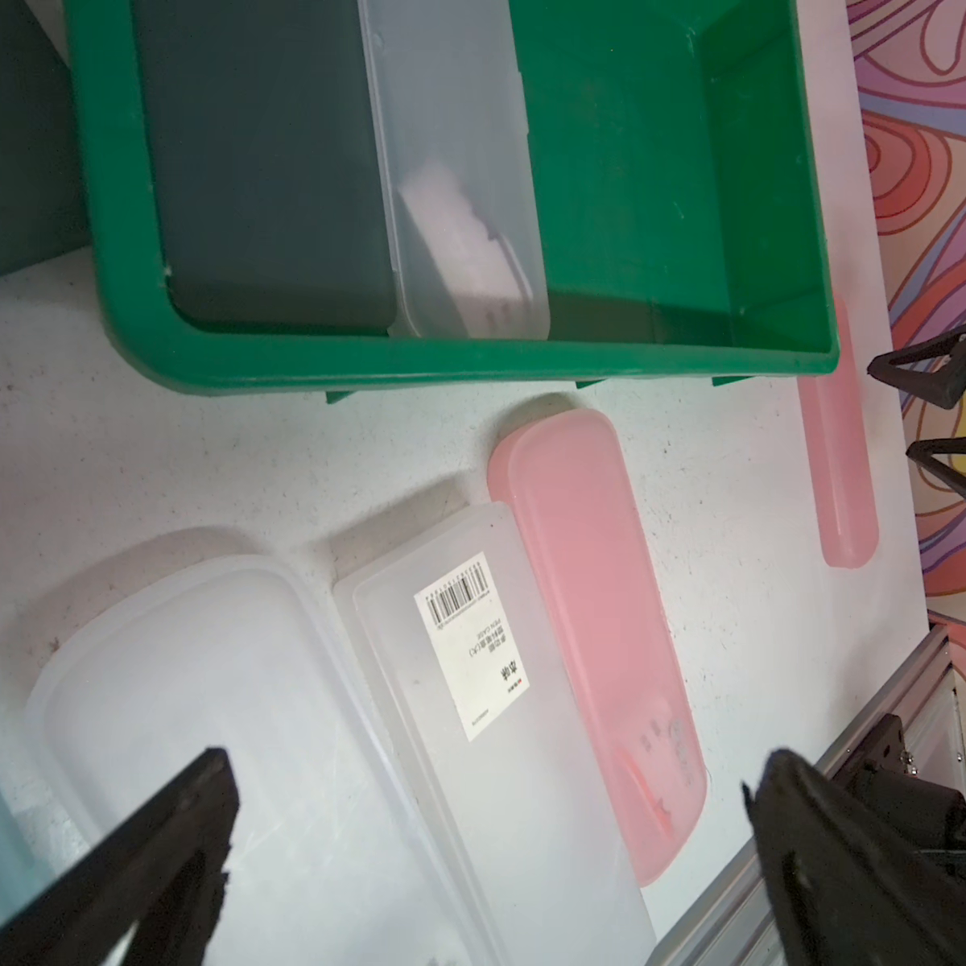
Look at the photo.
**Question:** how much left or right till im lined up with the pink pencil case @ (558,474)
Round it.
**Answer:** Right by 1 in

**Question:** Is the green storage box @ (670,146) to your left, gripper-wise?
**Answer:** No

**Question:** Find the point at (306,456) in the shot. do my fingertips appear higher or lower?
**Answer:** Lower

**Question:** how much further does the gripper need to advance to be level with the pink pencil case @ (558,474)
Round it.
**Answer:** 6 in

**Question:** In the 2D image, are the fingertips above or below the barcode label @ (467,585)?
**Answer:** Below

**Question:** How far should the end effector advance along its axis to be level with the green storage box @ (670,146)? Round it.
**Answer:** 13 in

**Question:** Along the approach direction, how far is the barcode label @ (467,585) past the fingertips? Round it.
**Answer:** 4 in

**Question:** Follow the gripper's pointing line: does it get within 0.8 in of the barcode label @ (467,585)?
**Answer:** No

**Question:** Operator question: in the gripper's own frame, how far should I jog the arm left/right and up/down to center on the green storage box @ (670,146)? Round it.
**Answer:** Right by 4 in / up by 4 in

